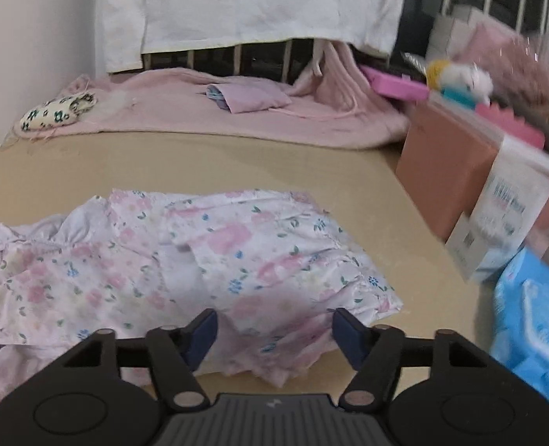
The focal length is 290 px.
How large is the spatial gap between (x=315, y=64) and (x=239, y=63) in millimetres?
215

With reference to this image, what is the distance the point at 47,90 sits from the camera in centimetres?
58.3

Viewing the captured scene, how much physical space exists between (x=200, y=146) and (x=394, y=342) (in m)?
0.417

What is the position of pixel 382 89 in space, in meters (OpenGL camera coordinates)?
(0.203, 0.257, -0.490)

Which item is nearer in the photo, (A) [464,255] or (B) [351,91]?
(A) [464,255]

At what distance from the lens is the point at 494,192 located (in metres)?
0.217

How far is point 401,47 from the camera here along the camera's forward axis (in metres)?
0.604

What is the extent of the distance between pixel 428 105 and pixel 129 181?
404mm

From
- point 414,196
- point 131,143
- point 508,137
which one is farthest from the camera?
point 131,143

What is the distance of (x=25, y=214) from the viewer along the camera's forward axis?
0.872 ft

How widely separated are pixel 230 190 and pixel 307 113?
0.319 metres

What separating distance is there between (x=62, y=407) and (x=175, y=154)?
1.326 ft

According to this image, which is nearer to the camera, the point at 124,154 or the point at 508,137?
the point at 508,137

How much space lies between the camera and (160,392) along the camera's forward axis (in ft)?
0.191

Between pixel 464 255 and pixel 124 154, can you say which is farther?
pixel 124 154

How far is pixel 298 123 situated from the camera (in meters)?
0.533

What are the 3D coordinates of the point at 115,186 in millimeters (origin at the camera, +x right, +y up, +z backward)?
(-198, 49, -327)

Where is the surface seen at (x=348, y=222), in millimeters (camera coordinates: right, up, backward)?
(79, 1, -308)

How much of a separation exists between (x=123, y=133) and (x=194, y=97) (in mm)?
190

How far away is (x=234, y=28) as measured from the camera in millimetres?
586

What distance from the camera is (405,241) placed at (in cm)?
29.2

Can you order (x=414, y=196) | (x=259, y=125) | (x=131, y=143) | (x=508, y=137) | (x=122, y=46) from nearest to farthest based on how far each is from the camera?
(x=508, y=137)
(x=414, y=196)
(x=131, y=143)
(x=259, y=125)
(x=122, y=46)

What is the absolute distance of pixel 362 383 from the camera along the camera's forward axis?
61 millimetres
